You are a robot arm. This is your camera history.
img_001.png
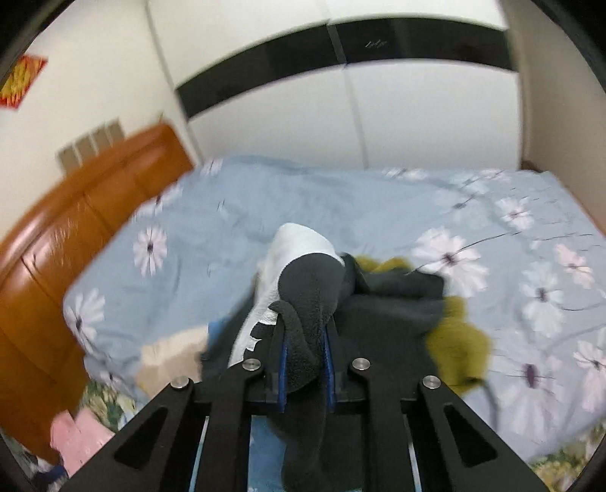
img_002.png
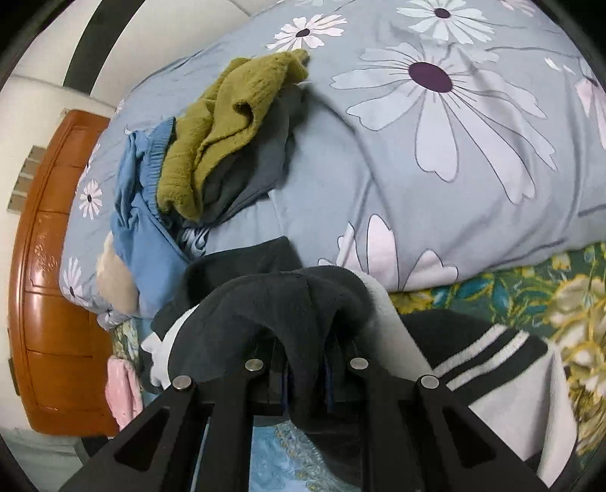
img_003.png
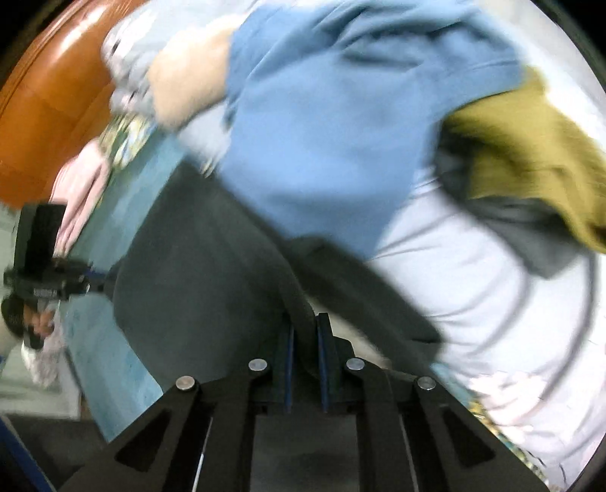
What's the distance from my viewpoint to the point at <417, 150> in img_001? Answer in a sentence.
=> I'd say 37.6 inches.
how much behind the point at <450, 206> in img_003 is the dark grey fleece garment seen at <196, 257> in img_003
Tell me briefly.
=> 1.1 inches farther.
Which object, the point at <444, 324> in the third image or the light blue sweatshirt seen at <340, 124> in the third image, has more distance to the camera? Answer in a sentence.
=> That's the point at <444, 324> in the third image.
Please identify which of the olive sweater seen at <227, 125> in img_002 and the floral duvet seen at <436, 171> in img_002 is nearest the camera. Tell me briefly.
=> Going with the floral duvet.
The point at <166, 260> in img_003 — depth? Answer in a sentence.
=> The camera is 7.0 inches from the point at <166, 260> in img_003.
